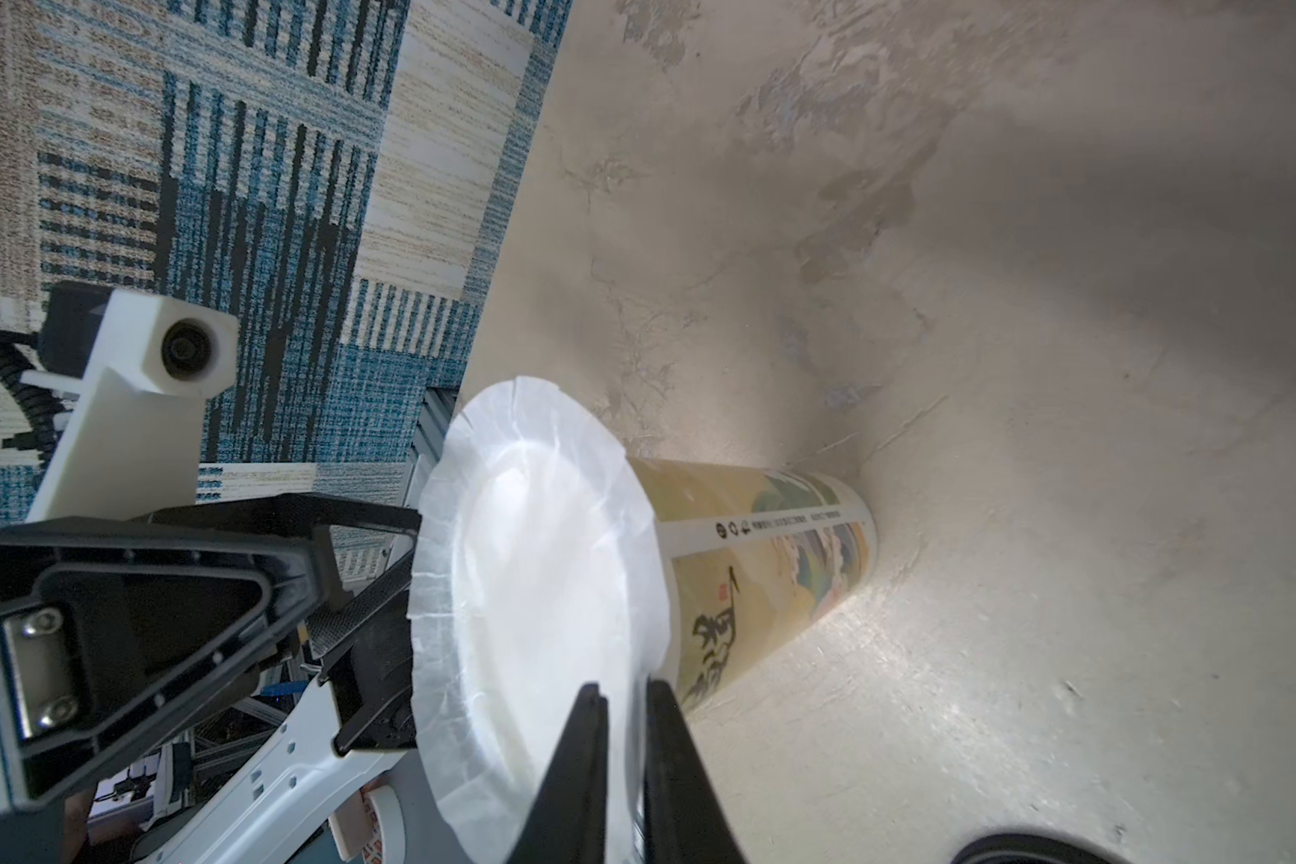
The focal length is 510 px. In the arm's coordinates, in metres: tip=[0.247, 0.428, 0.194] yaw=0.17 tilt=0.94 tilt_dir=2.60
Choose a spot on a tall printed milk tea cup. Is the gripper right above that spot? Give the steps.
Tall printed milk tea cup: pixel (762, 553)
Spot straight below the gripper: (928, 584)
Gap right in the picture: about -0.015 m
Gap up in the picture: about 0.021 m
Picture right, in the arm's axes = (cos(yaw), sin(yaw)) = (cos(0.17), sin(0.17)) = (0.986, 0.169)
Picture up, in the arm's axes = (-sin(yaw), cos(yaw)) = (-0.169, 0.986)
Move = gap right * picture right + gap up * picture up = -0.015 * (0.986, 0.169) + 0.021 * (-0.169, 0.986) = (-0.018, 0.018) m
Goal = tip + move = (0.247, 0.428) + (-0.018, 0.018) = (0.229, 0.446) m
Distance to move = sqrt((-0.018)^2 + 0.018^2) = 0.025 m
Lined up (within 0.02 m)? 0.025 >= 0.02, so no
